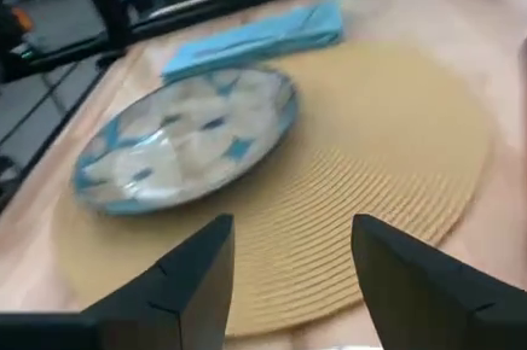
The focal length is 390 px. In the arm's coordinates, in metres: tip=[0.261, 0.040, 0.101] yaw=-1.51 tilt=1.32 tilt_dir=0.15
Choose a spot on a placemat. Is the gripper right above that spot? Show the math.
Placemat: pixel (381, 153)
Where the gripper would land: below the picture
Gap right in the picture ~ 0.052 m
Gap up in the picture ~ 0.156 m
Picture right, in the arm's axes = (cos(yaw), sin(yaw)) = (cos(-1.51), sin(-1.51)) = (0.061, -0.998)
Picture up, in the arm's axes = (-sin(yaw), cos(yaw)) = (0.998, 0.061)
Move = gap right * picture right + gap up * picture up = 0.052 * (0.061, -0.998) + 0.156 * (0.998, 0.061) = (0.159, -0.042) m
Goal = tip + move = (0.261, 0.040) + (0.159, -0.042) = (0.420, -0.002) m
Length of the move = sqrt(0.159**2 + (-0.042)**2) = 0.164 m
Lined up (within 0.02 m)? 0.164 >= 0.02, so no
